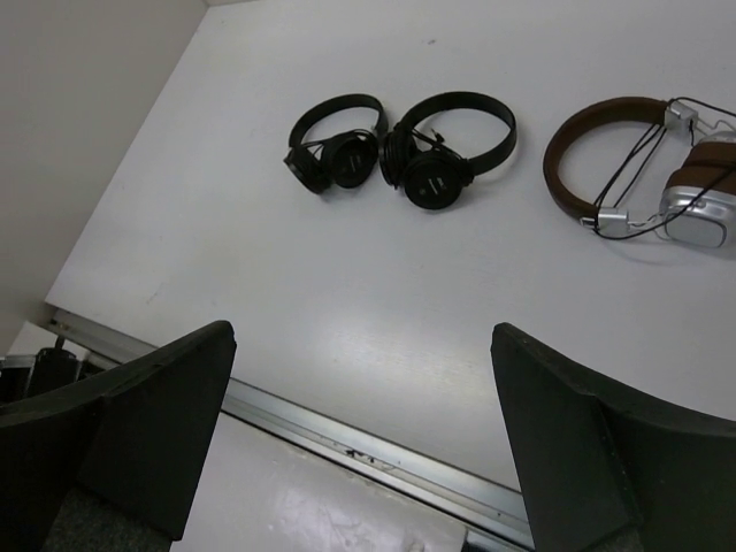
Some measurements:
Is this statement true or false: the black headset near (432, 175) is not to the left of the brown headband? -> false
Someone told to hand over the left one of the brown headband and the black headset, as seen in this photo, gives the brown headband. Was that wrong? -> yes
